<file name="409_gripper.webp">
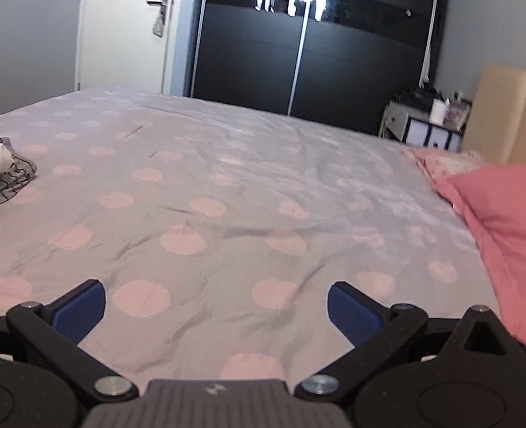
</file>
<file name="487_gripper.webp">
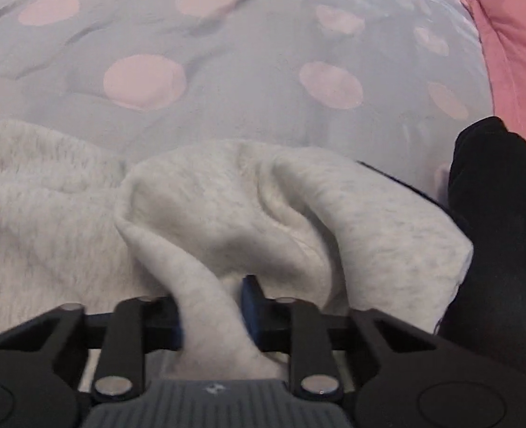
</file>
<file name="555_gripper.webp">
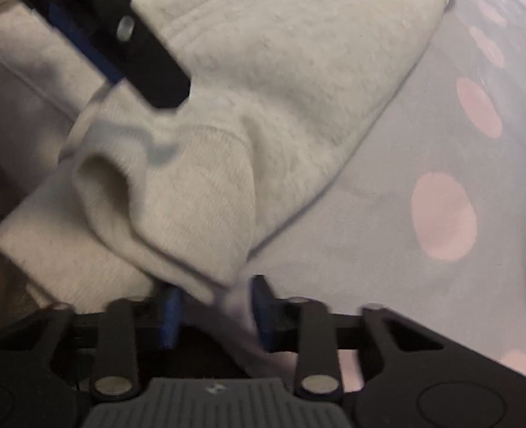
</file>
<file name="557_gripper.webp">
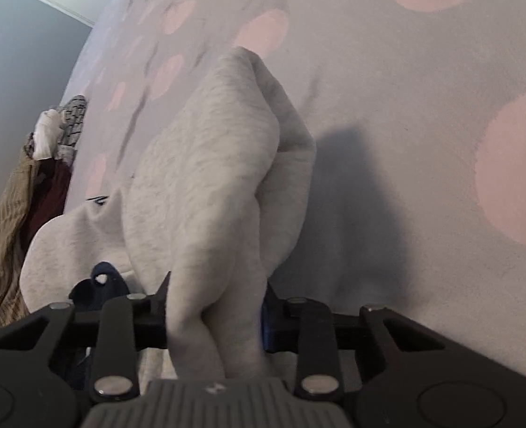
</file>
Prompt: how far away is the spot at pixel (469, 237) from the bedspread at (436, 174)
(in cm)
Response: 4

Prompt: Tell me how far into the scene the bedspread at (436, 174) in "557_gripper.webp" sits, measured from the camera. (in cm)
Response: 16

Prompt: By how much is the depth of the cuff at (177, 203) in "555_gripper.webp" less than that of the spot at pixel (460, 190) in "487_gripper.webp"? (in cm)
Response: 14

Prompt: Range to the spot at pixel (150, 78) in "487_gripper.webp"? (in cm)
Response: 28

